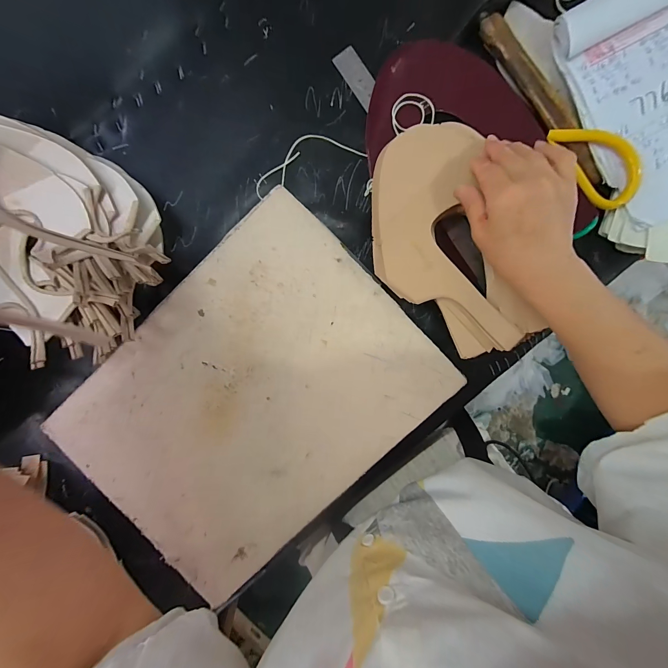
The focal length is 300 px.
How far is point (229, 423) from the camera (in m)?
0.325
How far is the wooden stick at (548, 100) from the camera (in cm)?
31.0
